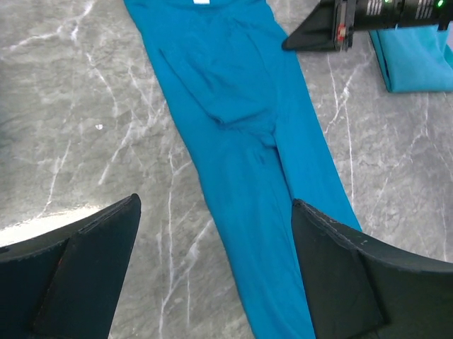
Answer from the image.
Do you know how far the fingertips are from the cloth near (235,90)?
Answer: About 0.270 m
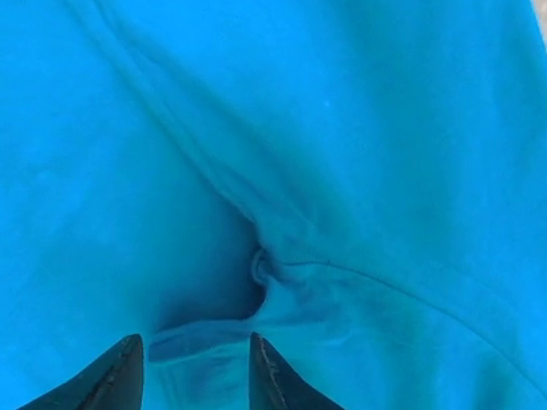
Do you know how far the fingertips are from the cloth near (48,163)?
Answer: About 0.065 m
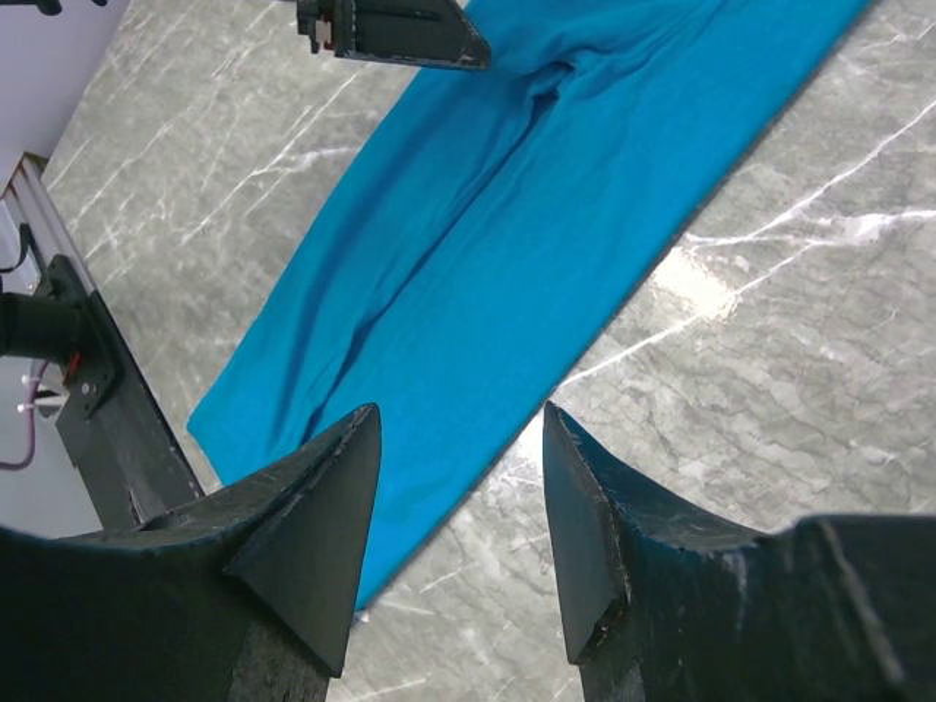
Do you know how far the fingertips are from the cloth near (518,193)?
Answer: About 0.231 m
